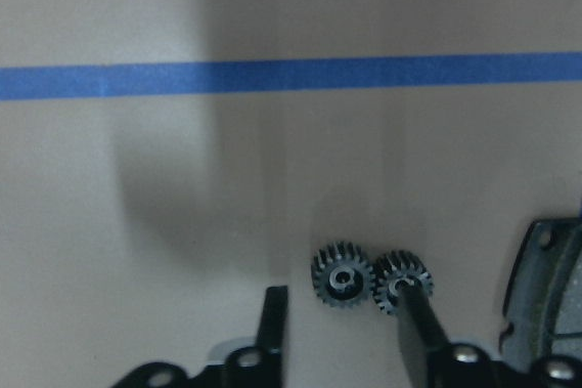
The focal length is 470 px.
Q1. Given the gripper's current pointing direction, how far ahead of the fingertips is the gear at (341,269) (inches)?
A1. 0.9in

